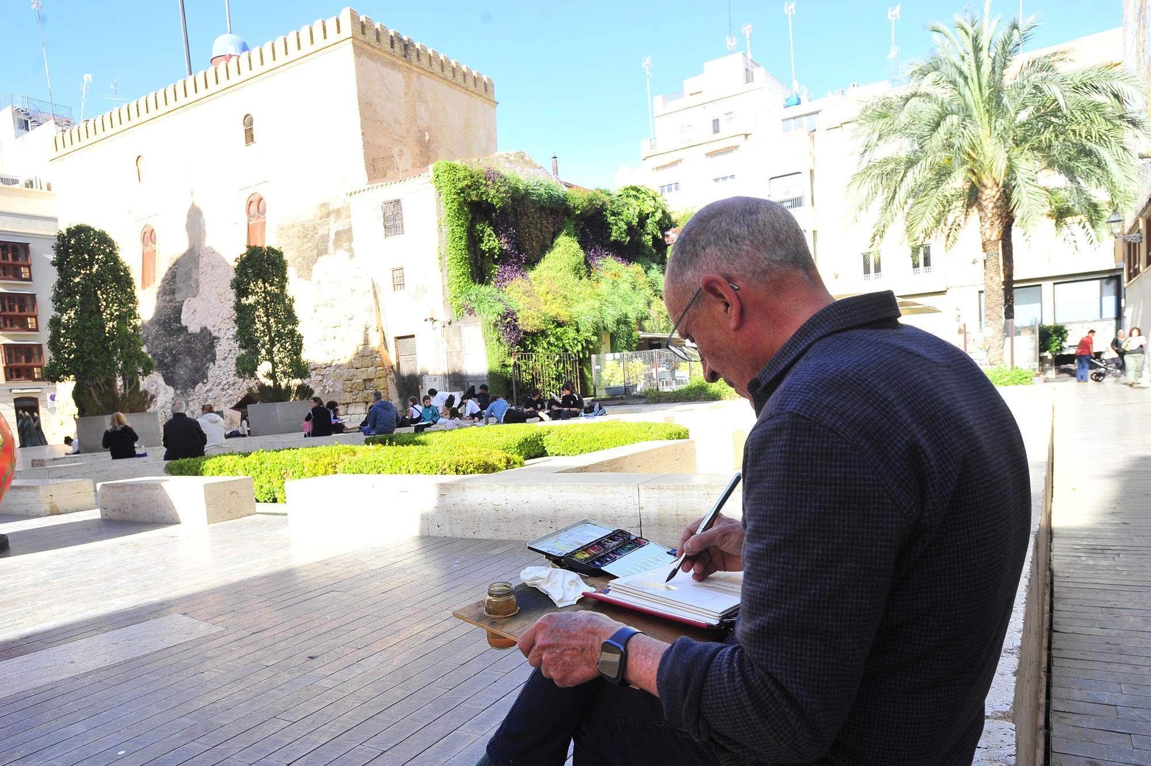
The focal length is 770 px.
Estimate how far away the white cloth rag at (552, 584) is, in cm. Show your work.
Edges: (526, 567), (576, 603)
Real size ≈ 15.3 cm
Size in pixels = √((576 - 526)² + (603 - 567)²) = 62 px
Distance = focal length · real size / size in pixels = 770 · 15.3 / 62 = 190.0 cm
